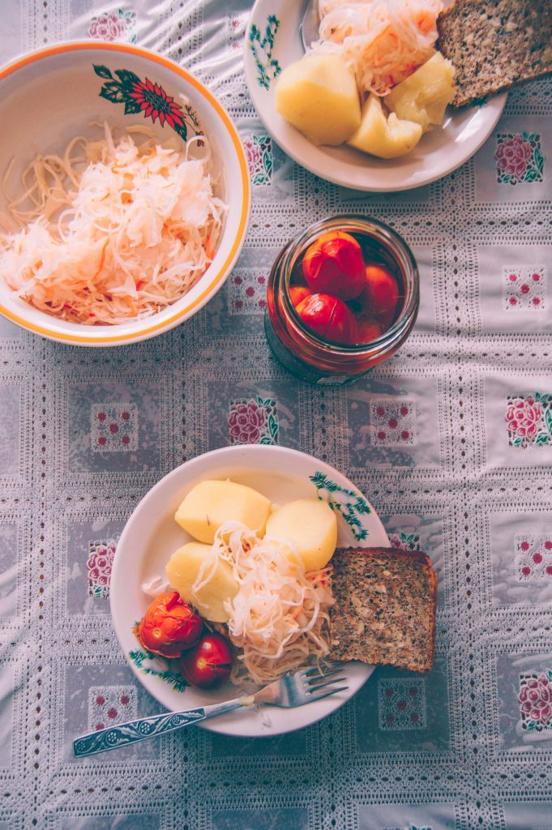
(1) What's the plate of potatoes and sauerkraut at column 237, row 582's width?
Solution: 193 mm
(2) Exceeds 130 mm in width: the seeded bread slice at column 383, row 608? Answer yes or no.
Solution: No
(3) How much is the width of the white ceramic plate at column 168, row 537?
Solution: 195 mm
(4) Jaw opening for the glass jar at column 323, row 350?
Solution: 96 mm
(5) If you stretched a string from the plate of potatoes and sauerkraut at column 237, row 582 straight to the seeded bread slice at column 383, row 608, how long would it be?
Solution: 111 mm
